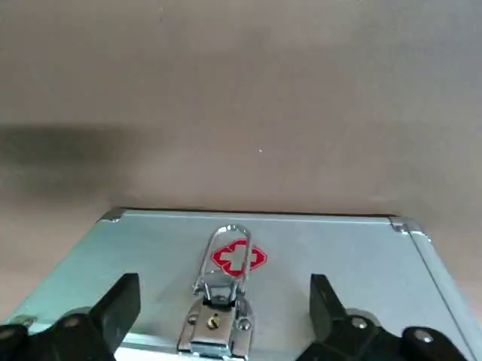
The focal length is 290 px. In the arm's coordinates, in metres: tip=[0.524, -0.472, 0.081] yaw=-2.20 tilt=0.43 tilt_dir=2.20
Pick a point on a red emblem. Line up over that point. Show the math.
Red emblem: pixel (223, 257)
Spot straight below the gripper: (226, 279)
Error right in the image ≈ -0.007 m
Error up in the image ≈ -0.007 m (as if seen from straight overhead; perspective puts the point's pixel above the landing spot)
Image right, in the arm's axes = (cos(yaw), sin(yaw)) = (cos(-2.20), sin(-2.20)) = (-0.589, -0.808)
Image up, in the arm's axes = (-sin(yaw), cos(yaw)) = (0.808, -0.589)
Move = error right * image right + error up * image up = -0.007 * (-0.589, -0.808) + (-0.007) * (0.808, -0.589) = (-0.002, 0.010) m
Target = tip + move = (0.524, -0.472) + (-0.002, 0.010) = (0.522, -0.462) m
Length of the move = sqrt((-0.002)^2 + 0.010^2) = 0.010 m
Lined up before the move (within 0.02 m)? 0.010 < 0.02, so yes
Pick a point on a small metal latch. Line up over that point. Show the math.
Small metal latch: pixel (220, 320)
Spot straight below the gripper: (226, 279)
Error right in the image ≈ 0.002 m
Error up in the image ≈ 0.004 m
Image right, in the arm's axes = (cos(yaw), sin(yaw)) = (cos(-2.20), sin(-2.20)) = (-0.589, -0.808)
Image up, in the arm's axes = (-sin(yaw), cos(yaw)) = (0.808, -0.589)
Move = error right * image right + error up * image up = 0.002 * (-0.589, -0.808) + 0.004 * (0.808, -0.589) = (0.002, -0.004) m
Target = tip + move = (0.524, -0.472) + (0.002, -0.004) = (0.526, -0.476) m
Length of the move = sqrt(0.002^2 + (-0.004)^2) = 0.004 m
Lined up before the move (within 0.02 m)? 0.004 < 0.02, so yes
